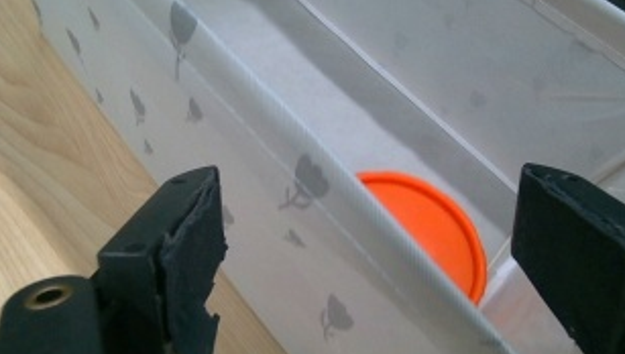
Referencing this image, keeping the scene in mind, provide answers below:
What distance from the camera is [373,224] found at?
162mm

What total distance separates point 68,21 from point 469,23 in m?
0.332

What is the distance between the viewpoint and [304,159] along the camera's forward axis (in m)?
0.178

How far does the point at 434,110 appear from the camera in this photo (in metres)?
0.470

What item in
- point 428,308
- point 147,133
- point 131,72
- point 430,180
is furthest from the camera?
point 430,180

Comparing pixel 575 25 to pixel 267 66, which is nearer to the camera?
pixel 575 25

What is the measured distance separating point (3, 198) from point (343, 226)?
0.291 metres

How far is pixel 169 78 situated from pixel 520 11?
0.290 m

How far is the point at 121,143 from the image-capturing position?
15.10 inches

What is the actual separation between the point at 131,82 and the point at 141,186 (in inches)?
4.18

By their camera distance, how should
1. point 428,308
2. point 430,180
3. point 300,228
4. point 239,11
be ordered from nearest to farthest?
1. point 428,308
2. point 300,228
3. point 430,180
4. point 239,11

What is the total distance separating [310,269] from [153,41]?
0.462 feet

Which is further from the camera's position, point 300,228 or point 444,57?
point 444,57

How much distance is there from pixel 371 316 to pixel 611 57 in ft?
0.925

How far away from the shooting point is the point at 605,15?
308 millimetres

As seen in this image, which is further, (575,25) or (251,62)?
(251,62)

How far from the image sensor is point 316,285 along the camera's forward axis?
22.1cm

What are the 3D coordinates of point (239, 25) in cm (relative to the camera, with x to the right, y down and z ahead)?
(-8.1, -17.0, 49.2)

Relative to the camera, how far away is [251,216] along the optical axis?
9.44 inches

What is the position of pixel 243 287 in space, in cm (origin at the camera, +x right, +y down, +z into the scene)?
(-4.8, 7.7, 31.3)

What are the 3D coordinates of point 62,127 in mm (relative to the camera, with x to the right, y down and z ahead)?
(-212, -43, 381)

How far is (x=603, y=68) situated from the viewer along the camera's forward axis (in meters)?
0.329

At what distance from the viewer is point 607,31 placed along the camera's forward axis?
0.314m
